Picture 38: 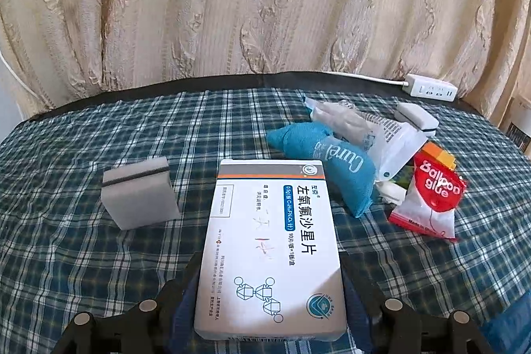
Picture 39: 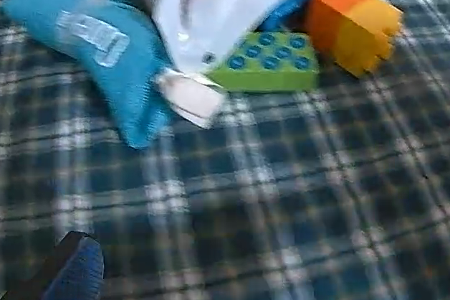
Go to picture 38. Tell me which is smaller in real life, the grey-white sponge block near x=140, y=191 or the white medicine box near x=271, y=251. The grey-white sponge block
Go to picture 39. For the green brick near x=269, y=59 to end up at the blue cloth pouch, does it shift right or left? Left
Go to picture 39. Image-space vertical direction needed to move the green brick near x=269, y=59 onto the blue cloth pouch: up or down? Up
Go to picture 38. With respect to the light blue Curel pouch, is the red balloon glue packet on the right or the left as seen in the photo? Right
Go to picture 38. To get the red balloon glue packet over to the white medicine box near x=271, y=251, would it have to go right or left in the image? Left
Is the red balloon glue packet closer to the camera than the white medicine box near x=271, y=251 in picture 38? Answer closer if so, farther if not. Farther
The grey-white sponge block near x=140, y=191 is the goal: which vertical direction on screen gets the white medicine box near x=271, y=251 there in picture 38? Up
